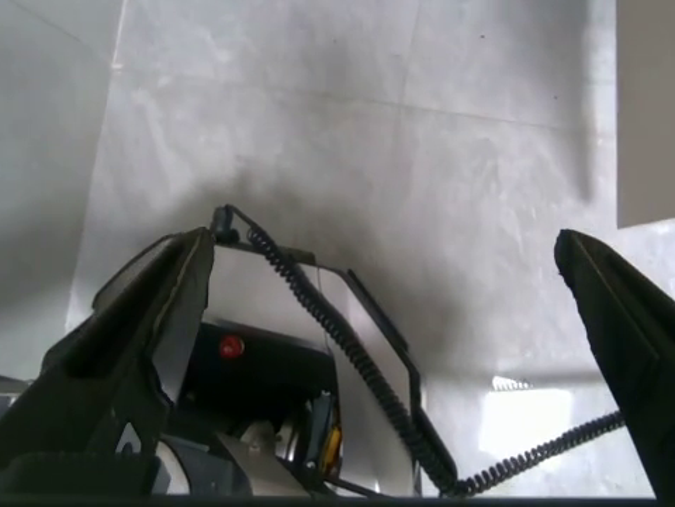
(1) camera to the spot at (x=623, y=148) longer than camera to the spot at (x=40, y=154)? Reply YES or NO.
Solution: NO
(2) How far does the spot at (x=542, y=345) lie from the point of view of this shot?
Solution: around 72.3 centimeters
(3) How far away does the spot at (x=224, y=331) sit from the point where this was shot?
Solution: around 56.9 centimeters
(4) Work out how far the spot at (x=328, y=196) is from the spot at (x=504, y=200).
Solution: around 29.6 centimeters
